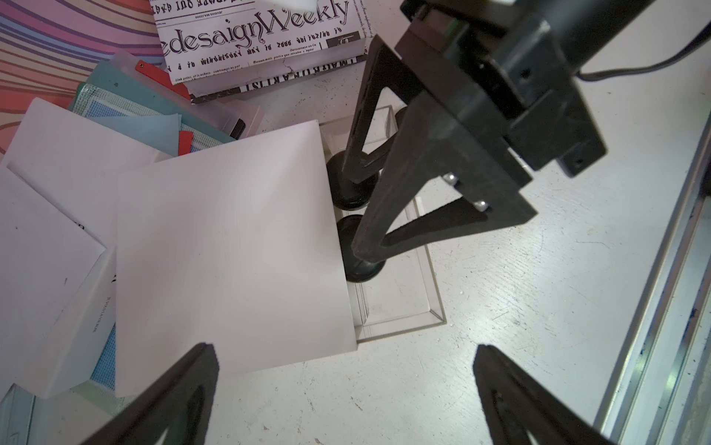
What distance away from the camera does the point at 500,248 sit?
0.970ft

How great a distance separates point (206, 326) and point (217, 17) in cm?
33.1

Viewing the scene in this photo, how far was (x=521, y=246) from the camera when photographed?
29.4cm

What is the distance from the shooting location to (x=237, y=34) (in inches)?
11.90

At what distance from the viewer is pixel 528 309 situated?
280 millimetres

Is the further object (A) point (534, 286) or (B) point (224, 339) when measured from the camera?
(A) point (534, 286)

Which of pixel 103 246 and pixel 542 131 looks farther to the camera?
pixel 103 246

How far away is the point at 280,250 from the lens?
0.570ft

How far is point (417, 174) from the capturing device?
101mm

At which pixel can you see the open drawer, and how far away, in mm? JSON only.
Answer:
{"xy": [404, 309], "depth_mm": 293}

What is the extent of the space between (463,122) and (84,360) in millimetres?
426

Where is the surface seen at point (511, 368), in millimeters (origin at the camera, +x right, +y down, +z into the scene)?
(50, 45, 79)

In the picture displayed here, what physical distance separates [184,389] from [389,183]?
96mm

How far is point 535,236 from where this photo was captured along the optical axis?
295 mm

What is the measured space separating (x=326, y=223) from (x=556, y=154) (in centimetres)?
12.8

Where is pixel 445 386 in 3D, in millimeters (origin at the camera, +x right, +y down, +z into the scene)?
(98, 173, 274)

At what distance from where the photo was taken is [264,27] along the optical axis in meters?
0.31

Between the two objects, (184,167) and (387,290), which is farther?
(387,290)
